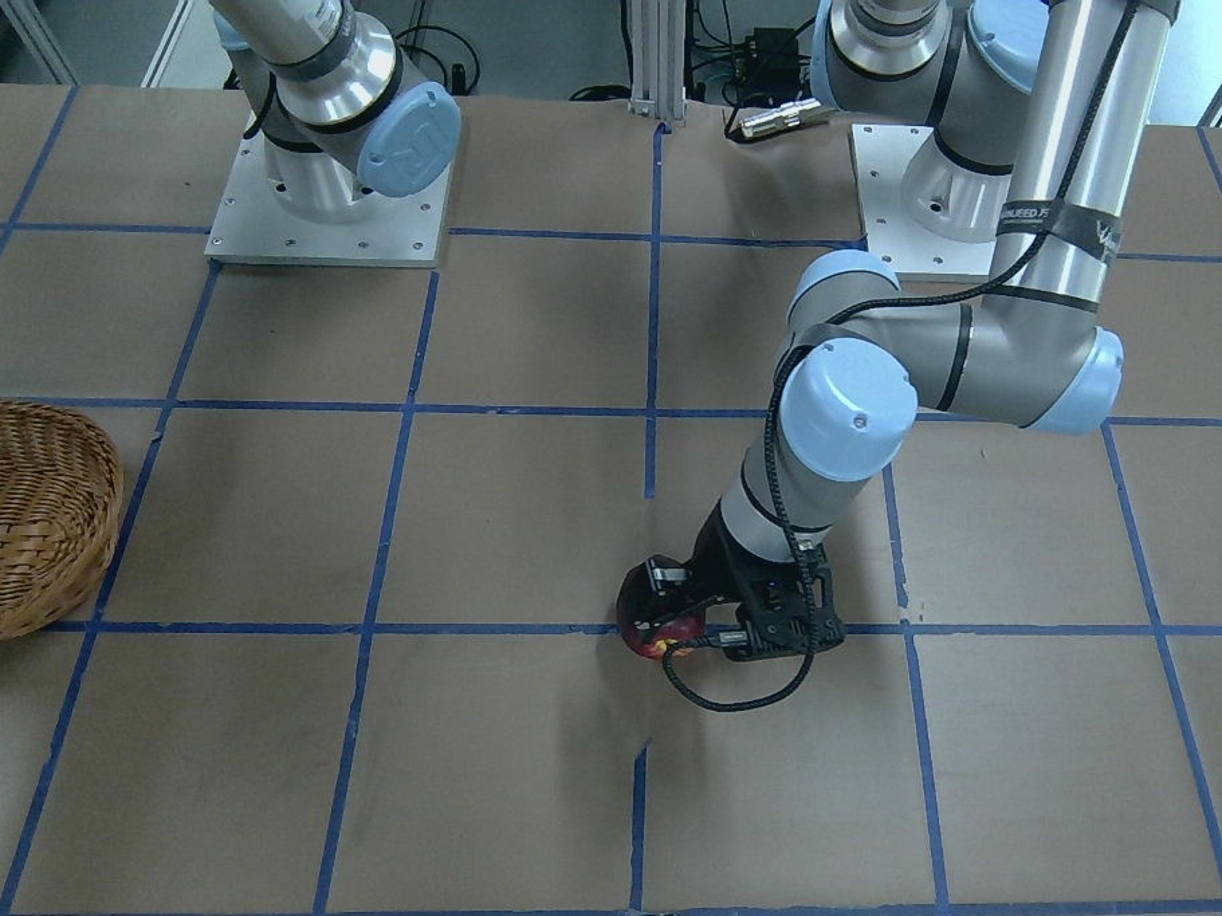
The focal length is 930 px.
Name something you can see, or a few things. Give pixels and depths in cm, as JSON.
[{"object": "aluminium frame post", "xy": [659, 27], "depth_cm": 109.0}]
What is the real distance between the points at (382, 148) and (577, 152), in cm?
34.9
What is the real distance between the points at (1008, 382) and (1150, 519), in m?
0.41
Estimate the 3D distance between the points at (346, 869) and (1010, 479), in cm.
70.0
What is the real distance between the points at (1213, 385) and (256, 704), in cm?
101.2
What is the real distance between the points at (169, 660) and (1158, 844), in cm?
86.2
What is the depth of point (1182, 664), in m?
0.86
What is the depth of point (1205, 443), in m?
0.99
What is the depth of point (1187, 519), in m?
0.94
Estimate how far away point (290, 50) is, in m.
0.76
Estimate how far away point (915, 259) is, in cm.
108.2
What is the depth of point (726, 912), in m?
0.74
